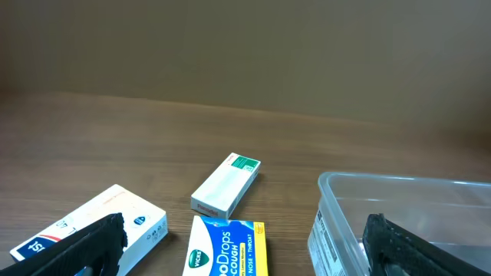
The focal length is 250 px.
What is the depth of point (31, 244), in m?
0.212
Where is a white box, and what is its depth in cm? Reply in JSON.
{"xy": [215, 198], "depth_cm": 30.5}
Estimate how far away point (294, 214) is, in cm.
33.3
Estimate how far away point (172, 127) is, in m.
0.495
